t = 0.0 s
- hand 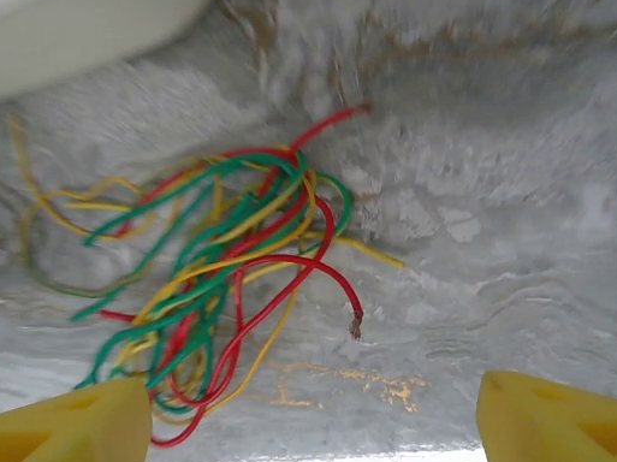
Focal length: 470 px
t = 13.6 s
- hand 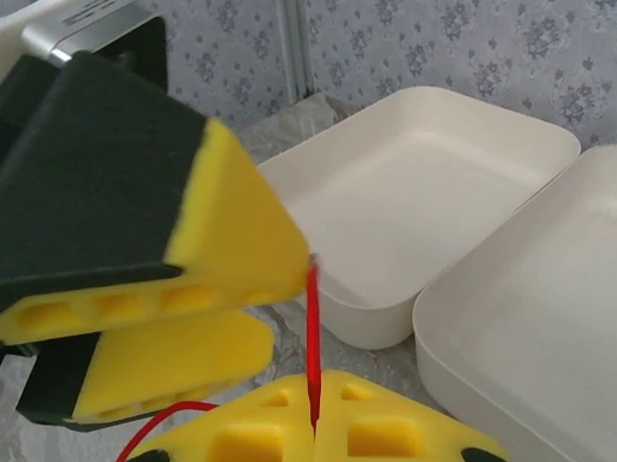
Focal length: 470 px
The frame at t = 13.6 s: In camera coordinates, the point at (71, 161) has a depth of 82 millimetres.
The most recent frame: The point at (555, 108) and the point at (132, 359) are 577 millimetres apart.
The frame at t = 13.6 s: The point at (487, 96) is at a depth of 623 millimetres.
